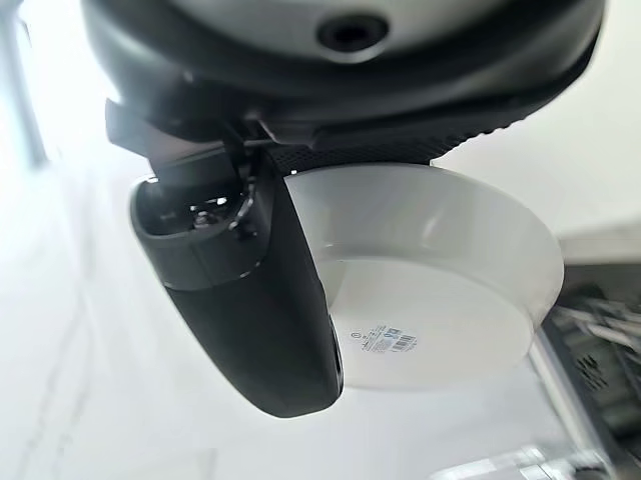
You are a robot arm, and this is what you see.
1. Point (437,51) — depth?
Roughly 4.4 centimetres
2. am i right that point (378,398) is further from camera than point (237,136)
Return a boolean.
True
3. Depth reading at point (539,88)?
Roughly 4.9 centimetres
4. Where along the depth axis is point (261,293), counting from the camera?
Roughly 6.1 centimetres
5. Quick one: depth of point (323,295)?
Roughly 7.9 centimetres
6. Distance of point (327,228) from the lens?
Roughly 11.7 centimetres
